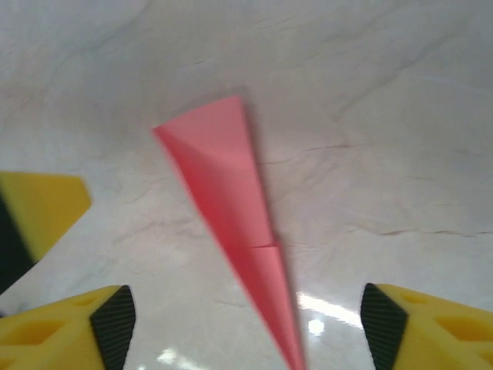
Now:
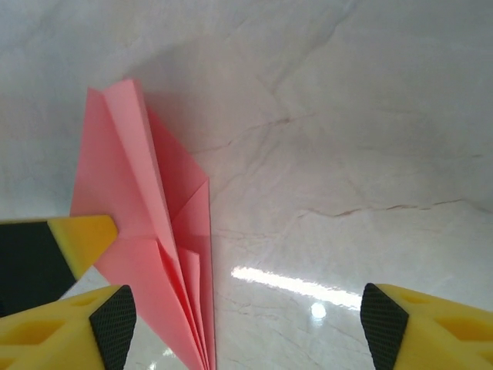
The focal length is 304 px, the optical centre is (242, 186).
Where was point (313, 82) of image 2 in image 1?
[375, 116]
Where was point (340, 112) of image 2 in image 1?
[397, 145]
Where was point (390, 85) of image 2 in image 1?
[446, 127]
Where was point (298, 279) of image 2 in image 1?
[341, 287]
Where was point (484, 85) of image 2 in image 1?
out of view
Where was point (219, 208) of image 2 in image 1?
[271, 216]
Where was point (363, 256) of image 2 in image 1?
[406, 272]
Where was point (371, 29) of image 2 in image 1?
[433, 77]
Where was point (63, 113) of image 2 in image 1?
[127, 115]
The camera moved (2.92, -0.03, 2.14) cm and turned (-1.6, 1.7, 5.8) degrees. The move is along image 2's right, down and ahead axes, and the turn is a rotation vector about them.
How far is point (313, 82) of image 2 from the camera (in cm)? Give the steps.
Match in image 1: (375, 116)
Lens distortion: small
Corrected for the turn = (375, 116) rotated by (1.6, -1.7, -5.8) degrees = (357, 95)
Shift in x = 357 - 313 = 44 px
Pixels from centre = 357 - 242 = 115 px
Depth = (focal length * move right - pixels from centre * move ahead) / shift = (304 * 2.92 - 115 * 2.14) / 44 = (887.68 - 246.1) / 44 = 641.58 / 44 = 14.6 cm
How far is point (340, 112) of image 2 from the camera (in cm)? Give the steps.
Match in image 1: (397, 145)
Lens distortion: small
Corrected for the turn = (397, 145) rotated by (1.6, -1.7, -5.8) degrees = (381, 122)
Shift in x = 381 - 340 = 41 px
Pixels from centre = 381 - 242 = 139 px
Depth = (focal length * move right - pixels from centre * move ahead) / shift = (304 * 2.92 - 139 * 2.14) / 41 = (887.68 - 297.46) / 41 = 590.22 / 41 = 14.4 cm
